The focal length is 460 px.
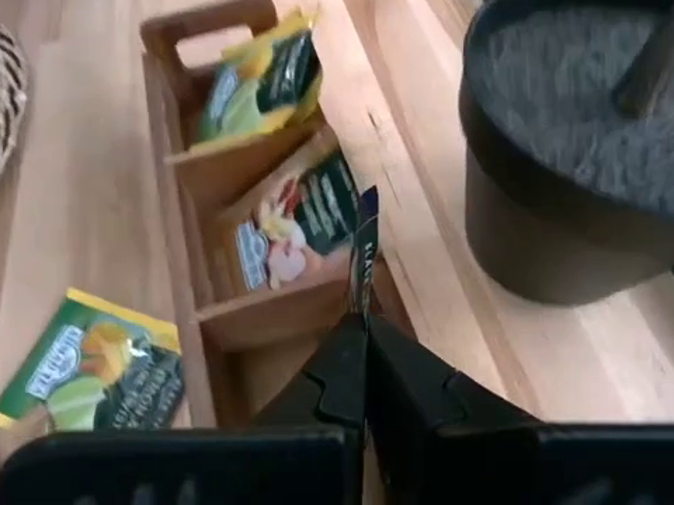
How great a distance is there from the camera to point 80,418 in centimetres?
18.4

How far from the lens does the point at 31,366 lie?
197 millimetres

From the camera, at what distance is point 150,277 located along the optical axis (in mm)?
224

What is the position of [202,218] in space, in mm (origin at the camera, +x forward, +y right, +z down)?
(213, -63, -16)

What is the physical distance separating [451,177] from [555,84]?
0.292ft

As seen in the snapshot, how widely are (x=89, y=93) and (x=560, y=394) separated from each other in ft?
1.067

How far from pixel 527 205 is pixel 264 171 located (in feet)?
0.387

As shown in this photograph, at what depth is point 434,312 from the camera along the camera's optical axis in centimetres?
21.1

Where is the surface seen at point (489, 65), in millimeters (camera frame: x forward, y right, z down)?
(162, 53, -66)

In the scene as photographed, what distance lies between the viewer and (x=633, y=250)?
0.134m

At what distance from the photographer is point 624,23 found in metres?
0.184

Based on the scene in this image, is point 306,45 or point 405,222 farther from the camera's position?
point 405,222

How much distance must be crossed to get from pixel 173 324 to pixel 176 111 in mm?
103

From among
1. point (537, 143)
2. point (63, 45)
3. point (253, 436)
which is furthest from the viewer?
point (63, 45)

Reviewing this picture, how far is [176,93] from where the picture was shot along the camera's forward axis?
0.228 metres

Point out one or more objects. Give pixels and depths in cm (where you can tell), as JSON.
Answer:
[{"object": "dark navy tea sachet", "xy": [361, 260]}, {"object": "black pot", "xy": [611, 155], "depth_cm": 14.8}, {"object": "pale sachet", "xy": [295, 218], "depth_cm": 19.4}, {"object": "yellow-green sachet", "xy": [264, 82], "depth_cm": 20.9}]

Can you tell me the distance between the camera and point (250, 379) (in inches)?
7.63

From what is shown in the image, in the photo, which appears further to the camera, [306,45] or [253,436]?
[306,45]
